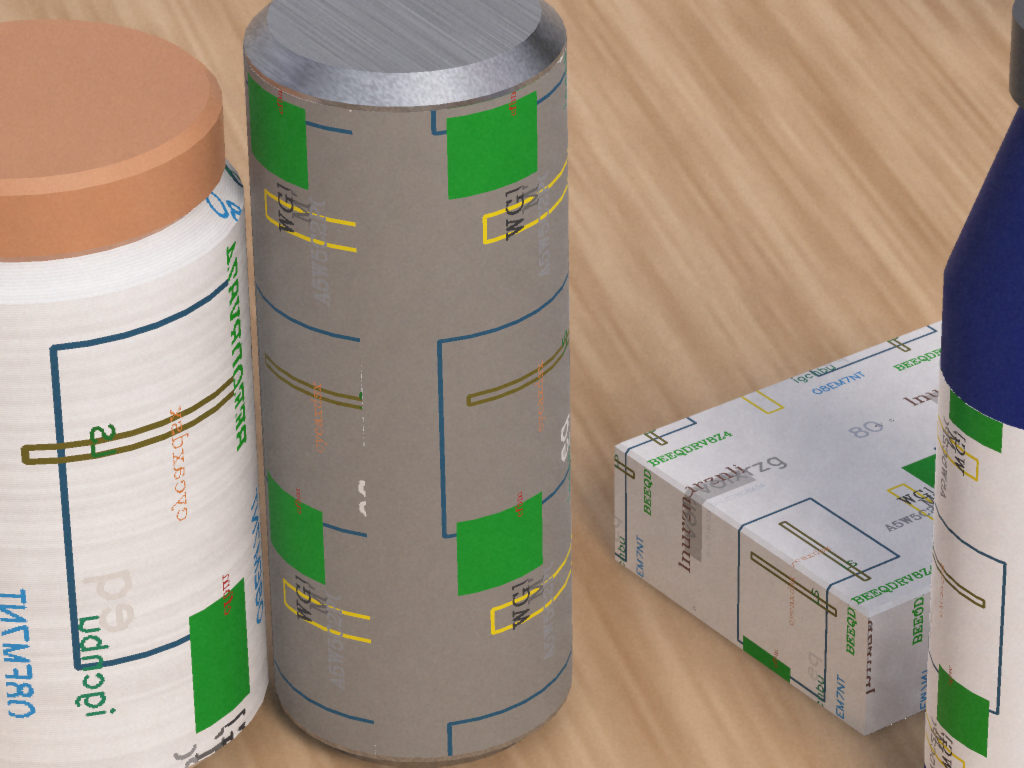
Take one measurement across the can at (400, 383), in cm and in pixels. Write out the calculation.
Actual span ~ 5.2 cm
Edge pixels: (260, 384), (569, 382)
Span in the image = sqrt((569 - 260)**2 + (384 - 382)**2) = 309 px
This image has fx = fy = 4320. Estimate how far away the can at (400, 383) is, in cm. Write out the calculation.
Depth = focal length * actual span / span in the image = 4320 * 5.2 / 309 = 72.7 cm
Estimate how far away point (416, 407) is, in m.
0.71
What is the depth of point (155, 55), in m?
0.72
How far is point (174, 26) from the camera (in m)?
1.02
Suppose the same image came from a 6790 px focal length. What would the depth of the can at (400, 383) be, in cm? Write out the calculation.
Depth = focal length * actual span / span in the image = 6790 * 5.2 / 309 = 114.3 cm
